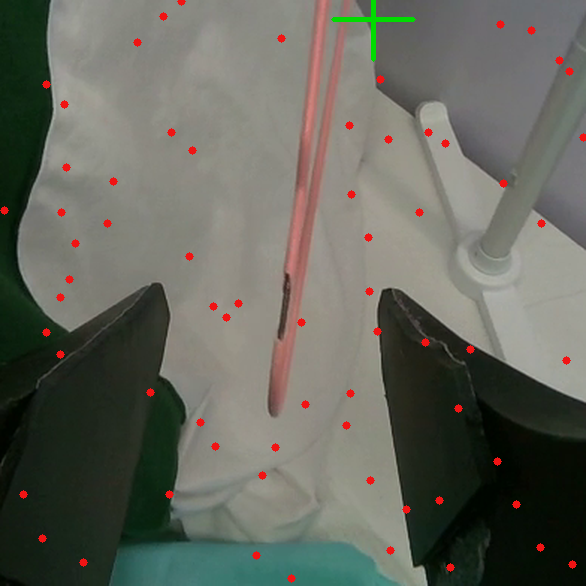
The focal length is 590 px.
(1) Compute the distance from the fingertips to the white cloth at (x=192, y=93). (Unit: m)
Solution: 0.202 metres
